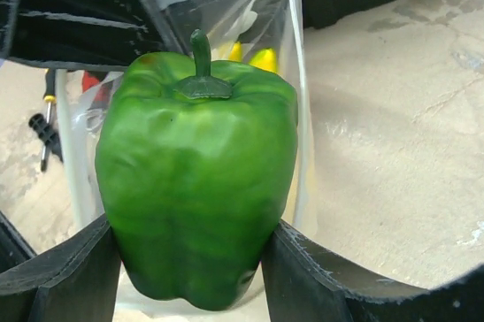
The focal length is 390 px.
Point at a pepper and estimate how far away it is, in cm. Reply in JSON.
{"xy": [196, 176], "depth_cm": 10.1}
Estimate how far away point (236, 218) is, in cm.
10.6
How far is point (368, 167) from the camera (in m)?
0.304
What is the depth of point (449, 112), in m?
0.294
